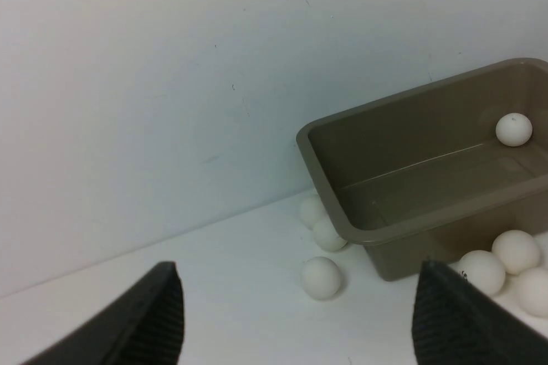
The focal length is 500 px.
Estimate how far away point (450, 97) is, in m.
0.61
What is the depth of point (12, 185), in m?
0.57
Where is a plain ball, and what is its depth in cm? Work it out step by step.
Location: (513, 128)
Endpoints: (513, 113), (513, 146)
Size in pixels = 146 - 113 = 33 px
Real size ≈ 4.1 cm
Depth = focal length × real size / size in pixels = 500 × 4.1 / 33 = 62.1 cm
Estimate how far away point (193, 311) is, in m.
0.55
